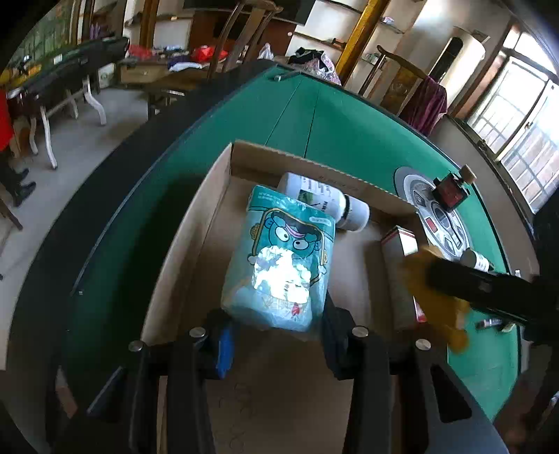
1. Camera-to-point at column 158, row 350 range?
68 millimetres
2. Is the separation between the open cardboard box @ column 196, row 224 and the camera under 200 millimetres? Write 1 for yes and 0 for no.
1
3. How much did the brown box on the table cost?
Can't tell from the photo.
4. Check which of the point at column 384, row 328 and the point at column 213, row 404 is farther from the camera.
the point at column 384, row 328
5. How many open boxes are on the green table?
There is one open box on the green table.
6. Give the depth of the point at column 434, row 222 relative to the camera.
270 millimetres
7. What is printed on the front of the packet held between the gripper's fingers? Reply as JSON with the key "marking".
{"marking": "a cartoon face"}
